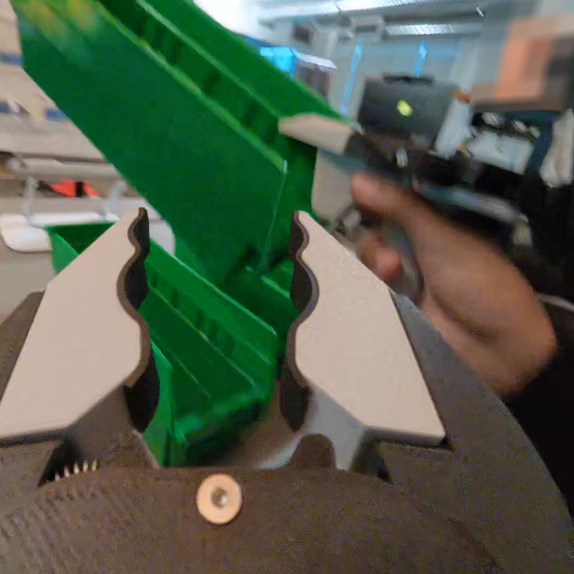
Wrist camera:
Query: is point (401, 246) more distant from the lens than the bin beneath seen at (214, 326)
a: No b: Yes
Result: a
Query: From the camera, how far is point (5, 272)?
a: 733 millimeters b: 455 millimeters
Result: b
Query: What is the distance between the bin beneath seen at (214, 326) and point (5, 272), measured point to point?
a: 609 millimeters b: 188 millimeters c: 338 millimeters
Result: c
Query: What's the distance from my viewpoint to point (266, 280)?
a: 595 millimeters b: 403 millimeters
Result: b
